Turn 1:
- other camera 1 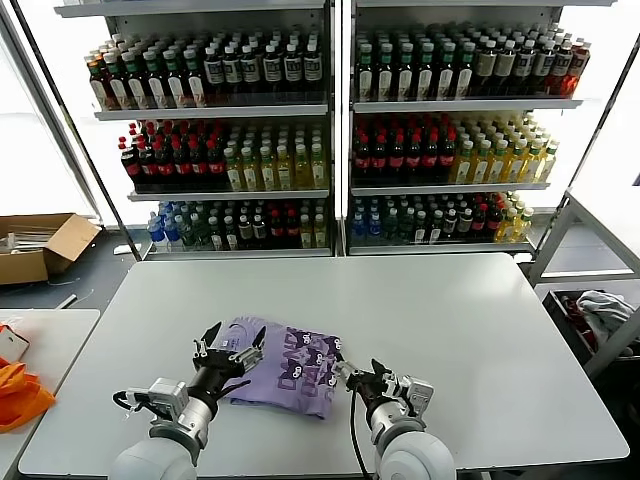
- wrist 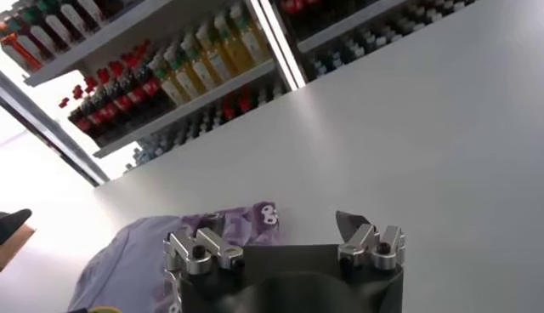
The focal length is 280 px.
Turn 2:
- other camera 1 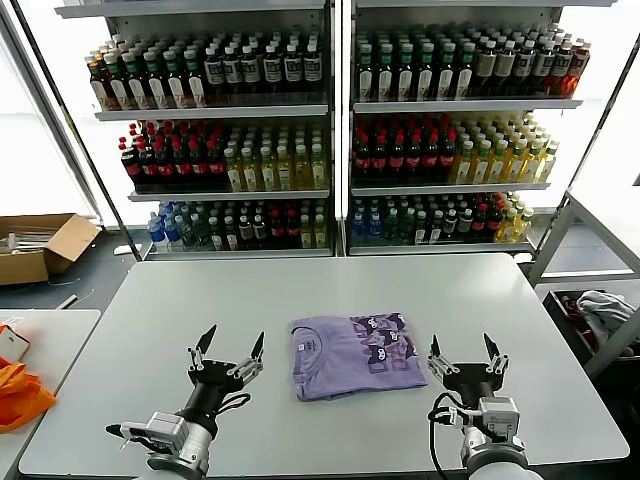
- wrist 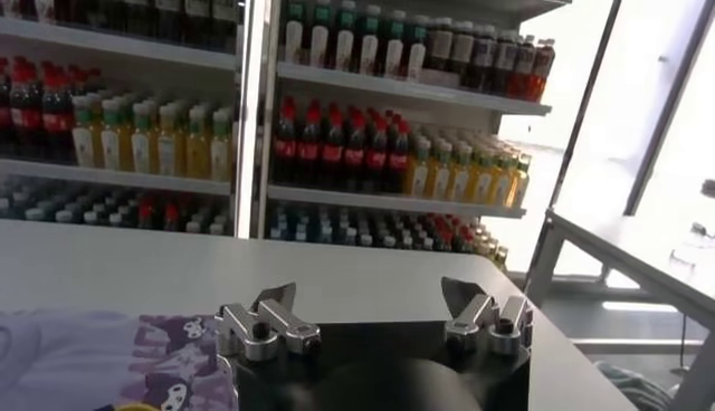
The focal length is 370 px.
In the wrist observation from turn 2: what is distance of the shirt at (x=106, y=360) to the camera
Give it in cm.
approx. 30.9 cm

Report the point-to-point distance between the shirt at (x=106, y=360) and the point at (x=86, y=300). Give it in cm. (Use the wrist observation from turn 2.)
approx. 15.1 cm

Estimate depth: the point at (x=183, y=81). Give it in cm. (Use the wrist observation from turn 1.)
approx. 107.4 cm

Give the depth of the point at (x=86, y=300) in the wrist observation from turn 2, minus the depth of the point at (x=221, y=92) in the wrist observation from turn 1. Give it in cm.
-65.9 cm

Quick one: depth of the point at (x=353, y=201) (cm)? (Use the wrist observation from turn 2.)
approx. 116.6 cm

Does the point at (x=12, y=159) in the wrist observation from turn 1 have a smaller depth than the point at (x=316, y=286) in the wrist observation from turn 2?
nope

